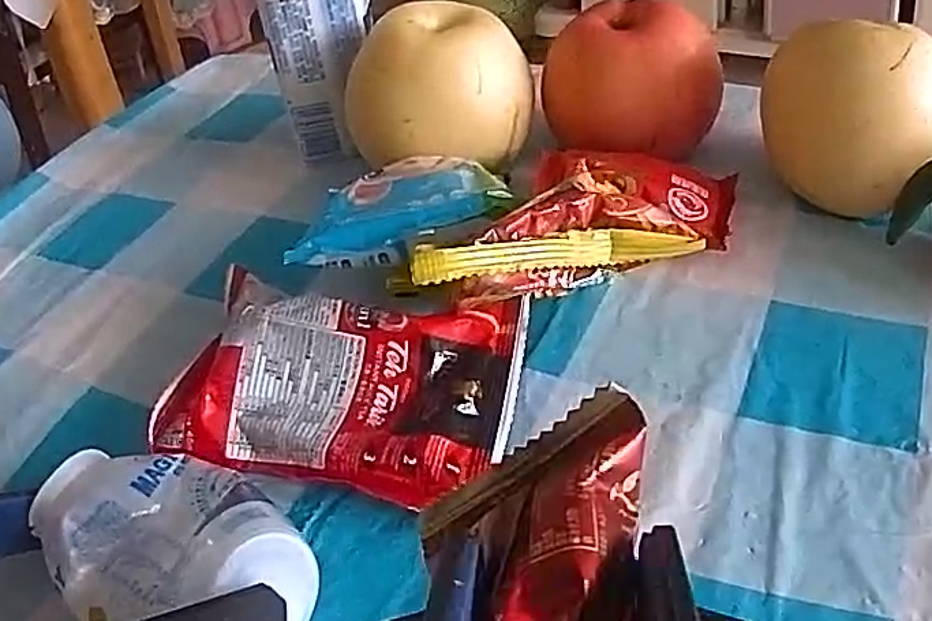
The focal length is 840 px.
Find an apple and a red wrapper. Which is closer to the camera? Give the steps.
Apple: at (440, 78), depth ≈ 31.1 cm
Red wrapper: at (386, 404), depth ≈ 24.3 cm
Depths: 24.3 < 31.1
Answer: red wrapper
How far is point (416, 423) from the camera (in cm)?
23.5
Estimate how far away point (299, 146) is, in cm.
40.4
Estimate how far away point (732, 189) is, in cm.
31.7
